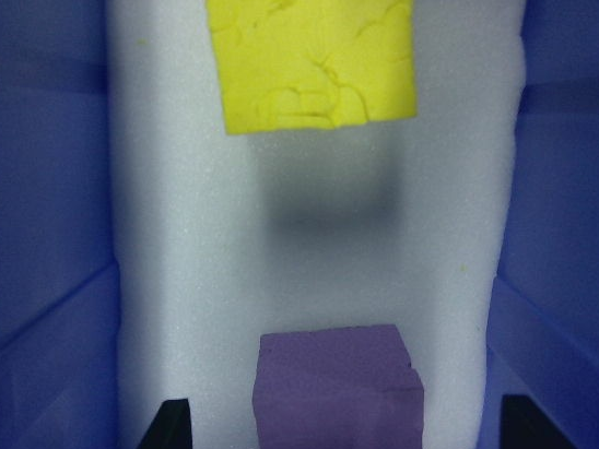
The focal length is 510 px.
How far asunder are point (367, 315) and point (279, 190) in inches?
2.73

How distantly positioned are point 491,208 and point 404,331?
67 millimetres

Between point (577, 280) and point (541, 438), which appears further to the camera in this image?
point (577, 280)

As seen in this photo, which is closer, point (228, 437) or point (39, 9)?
point (39, 9)

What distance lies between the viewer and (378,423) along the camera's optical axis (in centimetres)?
18.4

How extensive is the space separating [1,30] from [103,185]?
0.080 m

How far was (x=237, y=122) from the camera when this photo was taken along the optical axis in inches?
6.25

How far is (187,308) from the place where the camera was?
228 mm

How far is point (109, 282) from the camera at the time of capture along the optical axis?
21.7 centimetres

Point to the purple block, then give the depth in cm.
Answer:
(341,403), 18.3 cm

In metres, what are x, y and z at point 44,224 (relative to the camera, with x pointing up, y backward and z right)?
(0.000, -0.171, -0.086)

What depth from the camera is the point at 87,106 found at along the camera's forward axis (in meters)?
0.193

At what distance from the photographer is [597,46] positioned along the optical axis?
0.161 m

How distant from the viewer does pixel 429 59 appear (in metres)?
0.206

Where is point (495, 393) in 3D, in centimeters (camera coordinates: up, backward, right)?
(-7.5, -22.2, 8.7)

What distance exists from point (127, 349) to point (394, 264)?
0.127 meters

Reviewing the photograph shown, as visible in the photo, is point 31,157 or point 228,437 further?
point 228,437

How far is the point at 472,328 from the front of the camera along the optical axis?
229 mm
